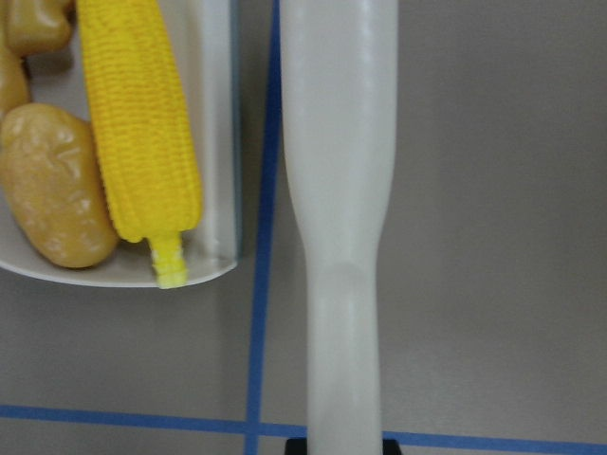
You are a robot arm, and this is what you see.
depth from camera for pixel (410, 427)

The depth is 31.2 centimeters.

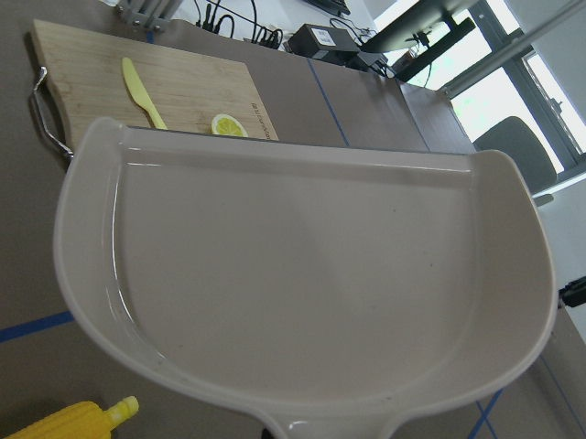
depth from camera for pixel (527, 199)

The depth is 24.5 centimeters.

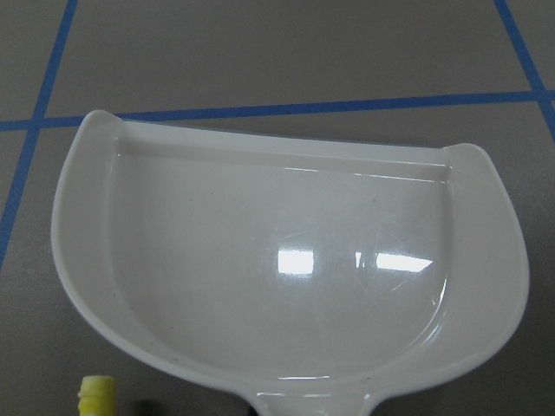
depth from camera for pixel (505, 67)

The depth is 32.2 centimeters.

